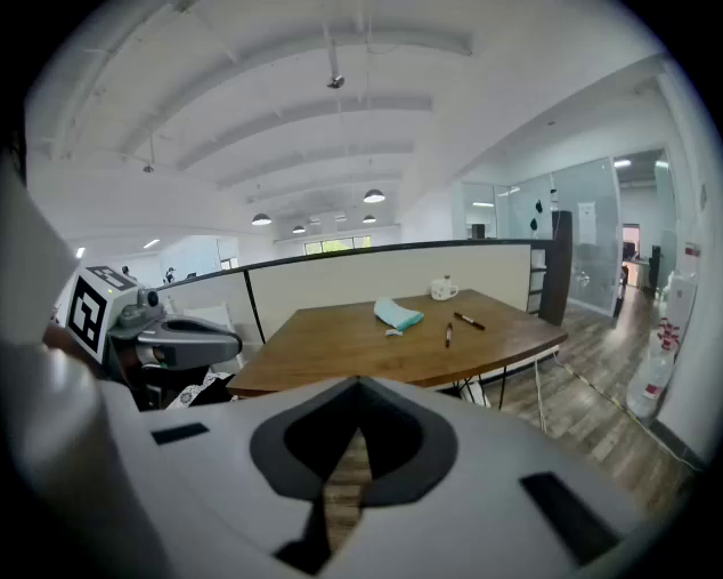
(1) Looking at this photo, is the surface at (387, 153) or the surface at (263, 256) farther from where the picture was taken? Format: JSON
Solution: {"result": "surface at (263, 256)"}
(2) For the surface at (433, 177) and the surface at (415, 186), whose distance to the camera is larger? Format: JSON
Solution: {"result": "surface at (415, 186)"}
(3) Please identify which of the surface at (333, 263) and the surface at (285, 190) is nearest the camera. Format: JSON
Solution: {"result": "surface at (333, 263)"}
